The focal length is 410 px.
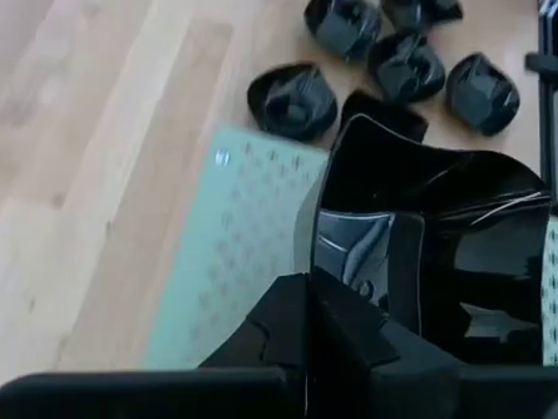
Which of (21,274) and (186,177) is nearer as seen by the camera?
(21,274)

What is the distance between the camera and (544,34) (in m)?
0.545

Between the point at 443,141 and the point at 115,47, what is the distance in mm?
364

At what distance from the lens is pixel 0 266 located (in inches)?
12.72

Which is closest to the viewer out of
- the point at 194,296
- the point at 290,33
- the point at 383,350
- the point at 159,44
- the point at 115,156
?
the point at 383,350

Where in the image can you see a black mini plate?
(428, 251)

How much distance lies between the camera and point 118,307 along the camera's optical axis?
0.332m

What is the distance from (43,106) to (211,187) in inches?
9.65

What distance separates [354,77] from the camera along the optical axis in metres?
0.459

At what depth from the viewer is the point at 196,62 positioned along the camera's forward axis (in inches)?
16.71

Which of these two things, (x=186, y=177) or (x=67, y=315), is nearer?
(x=67, y=315)

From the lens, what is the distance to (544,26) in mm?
550

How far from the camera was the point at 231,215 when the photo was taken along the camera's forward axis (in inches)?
9.26

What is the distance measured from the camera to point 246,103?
0.420 metres

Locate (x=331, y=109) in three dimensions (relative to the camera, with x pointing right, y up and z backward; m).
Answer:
(0.052, 0.100, -0.409)

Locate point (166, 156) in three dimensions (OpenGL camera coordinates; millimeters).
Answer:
(-108, 51, -384)

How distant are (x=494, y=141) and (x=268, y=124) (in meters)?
0.266

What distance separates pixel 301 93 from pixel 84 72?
21.7cm
